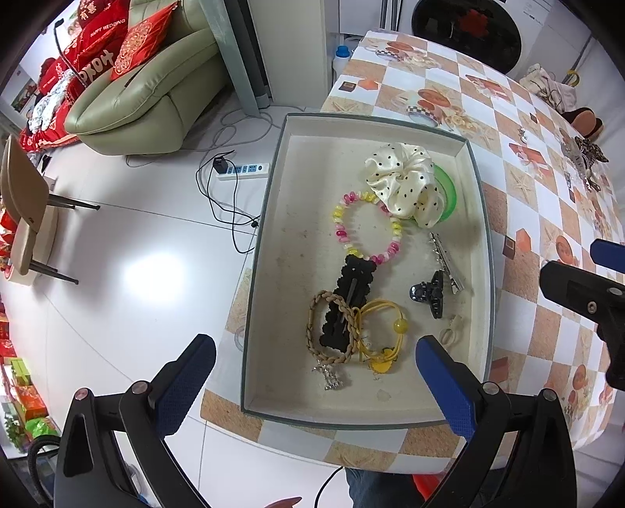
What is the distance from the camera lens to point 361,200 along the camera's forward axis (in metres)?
0.166

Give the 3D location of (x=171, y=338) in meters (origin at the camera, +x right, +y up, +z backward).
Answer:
(-0.523, -0.262, -0.736)

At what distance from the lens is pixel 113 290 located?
0.790m

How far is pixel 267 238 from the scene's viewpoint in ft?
0.518

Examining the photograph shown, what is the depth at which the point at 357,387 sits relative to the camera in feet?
0.451

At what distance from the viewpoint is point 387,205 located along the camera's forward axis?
15.8 centimetres

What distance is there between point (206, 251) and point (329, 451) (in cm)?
79.5

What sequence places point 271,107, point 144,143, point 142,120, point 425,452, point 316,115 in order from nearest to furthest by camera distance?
1. point 425,452
2. point 316,115
3. point 142,120
4. point 144,143
5. point 271,107

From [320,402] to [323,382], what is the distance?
0.047ft

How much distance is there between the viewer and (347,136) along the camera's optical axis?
0.596 feet

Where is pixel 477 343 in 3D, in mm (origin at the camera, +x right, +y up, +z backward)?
(114, -54, -135)

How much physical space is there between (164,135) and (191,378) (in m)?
0.948

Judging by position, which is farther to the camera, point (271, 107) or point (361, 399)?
point (271, 107)

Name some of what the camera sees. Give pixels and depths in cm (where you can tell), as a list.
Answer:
- green bangle (448, 187)
- tray (270, 242): 16.2 cm

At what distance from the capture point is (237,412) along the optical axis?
0.451 feet

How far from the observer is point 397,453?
123 millimetres

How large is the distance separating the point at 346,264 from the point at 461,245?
8.9cm

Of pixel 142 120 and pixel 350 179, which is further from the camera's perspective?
pixel 142 120
